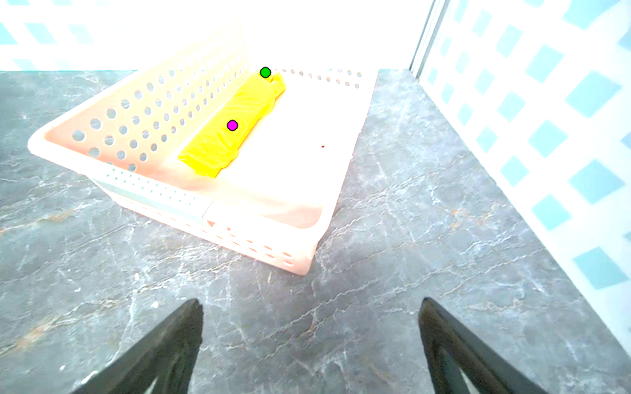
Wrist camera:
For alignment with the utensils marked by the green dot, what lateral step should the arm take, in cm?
6.3 left
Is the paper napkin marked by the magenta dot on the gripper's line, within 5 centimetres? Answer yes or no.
No.
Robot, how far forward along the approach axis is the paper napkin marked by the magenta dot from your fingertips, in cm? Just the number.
19.6
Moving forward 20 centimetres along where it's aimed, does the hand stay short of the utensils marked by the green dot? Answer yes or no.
Yes.
